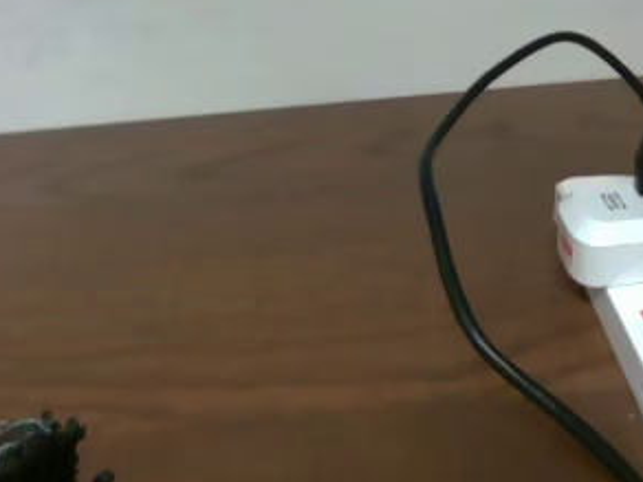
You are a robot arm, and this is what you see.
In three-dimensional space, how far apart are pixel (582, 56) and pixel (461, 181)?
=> approx. 0.200 m
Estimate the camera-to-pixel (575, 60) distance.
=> approx. 0.580 m
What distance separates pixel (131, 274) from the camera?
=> approx. 0.440 m
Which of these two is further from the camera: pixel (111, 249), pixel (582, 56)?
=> pixel (582, 56)
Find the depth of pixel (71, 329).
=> approx. 0.403 m
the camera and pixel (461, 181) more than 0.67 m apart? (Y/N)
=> N
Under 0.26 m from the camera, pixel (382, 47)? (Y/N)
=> N
